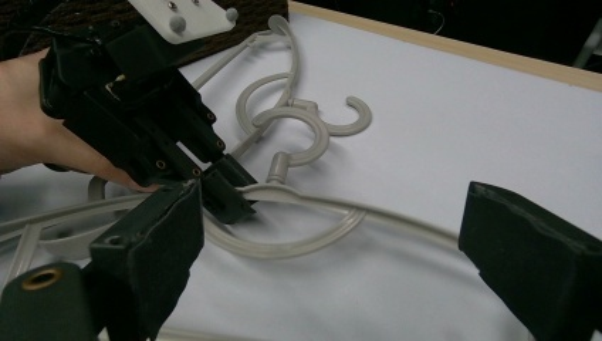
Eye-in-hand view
<question>Is the surface at (125, 175) set back farther from the camera than the surface at (567, 263)? (yes/no)</question>
<answer>Yes.</answer>
<question>Need depth of the surface at (403, 260) from the camera. Round it.</question>
<answer>19 centimetres.</answer>
<question>Which one is farther, camera-wise: the surface at (176, 199) or the surface at (528, 39)?</question>
<answer>The surface at (528, 39).</answer>
<question>In terms of distance from the camera, does the surface at (560, 110) exceed the surface at (533, 301)? (yes/no)</question>
<answer>Yes.</answer>
